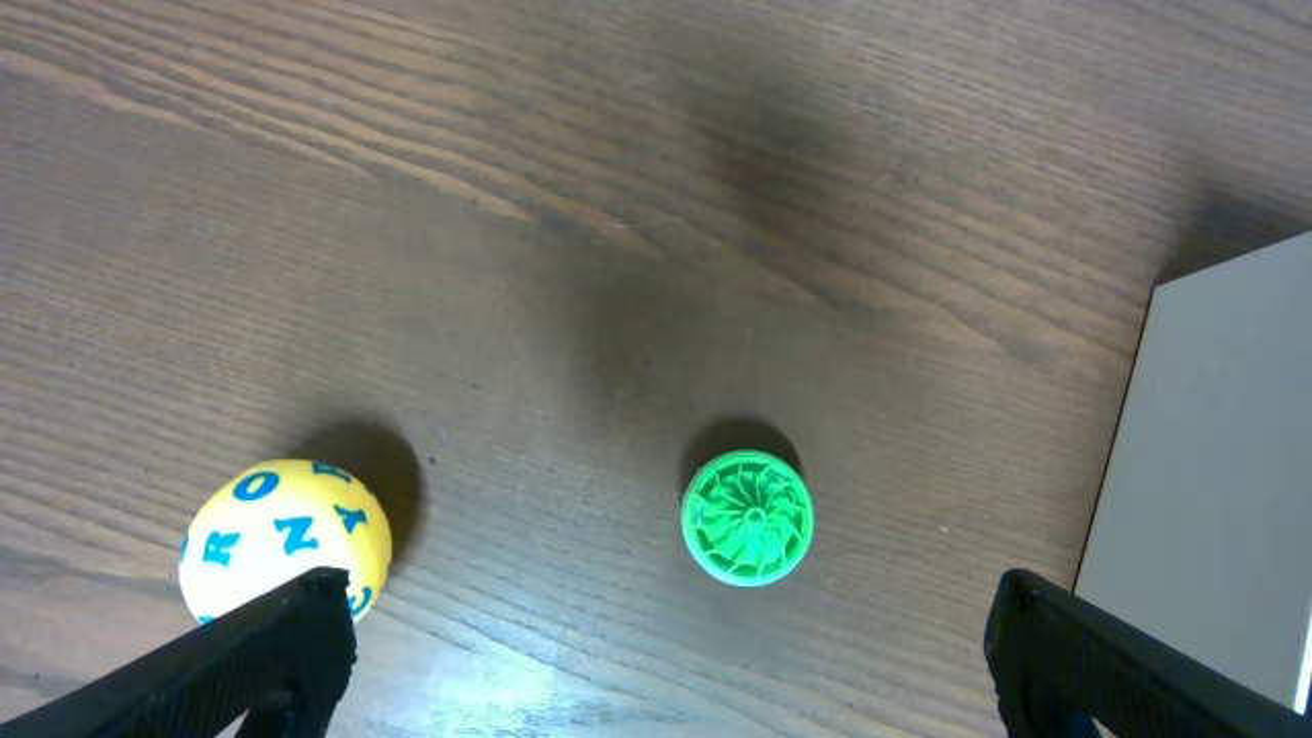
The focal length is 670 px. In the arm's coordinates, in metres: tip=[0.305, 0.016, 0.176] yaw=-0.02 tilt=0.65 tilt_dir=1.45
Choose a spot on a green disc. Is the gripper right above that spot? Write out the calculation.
Green disc: at (747, 515)
Going straight down, the gripper lands at: (623, 536)
Offset right in the picture ≈ 0.046 m
Offset up in the picture ≈ 0.010 m
Picture right, in the arm's axes = (cos(yaw), sin(yaw)) = (cos(-0.02), sin(-0.02)) = (1.000, -0.020)
Picture up, in the arm's axes = (-sin(yaw), cos(yaw)) = (0.020, 1.000)
Move = offset right × picture right + offset up × picture up = 0.046 × (1.000, -0.020) + 0.010 × (0.020, 1.000) = (0.046, 0.009) m
New position = tip + move = (0.305, 0.016) + (0.046, 0.009) = (0.351, 0.025) m
Length of the move = √(0.046² + 0.009²) = 0.047 m
Lined up (within 0.02 m)? 0.047 ≥ 0.02, so no
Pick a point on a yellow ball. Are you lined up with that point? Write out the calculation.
Yellow ball: at (285, 538)
Going straight down, the gripper lands at: (623, 536)
Offset right in the picture ≈ -0.110 m
Offset up in the picture ≈ 0.002 m
Picture right, in the arm's axes = (cos(yaw), sin(yaw)) = (cos(-0.02), sin(-0.02)) = (1.000, -0.020)
Picture up, in the arm's axes = (-sin(yaw), cos(yaw)) = (0.020, 1.000)
Move = offset right × picture right + offset up × picture up = -0.110 × (1.000, -0.020) + 0.002 × (0.020, 1.000) = (-0.110, 0.004) m
New position = tip + move = (0.305, 0.016) + (-0.110, 0.004) = (0.195, 0.020) m
Length of the move = √((-0.110)² + 0.004²) = 0.110 m
Lined up (within 0.02 m)? 0.110 ≥ 0.02, so no
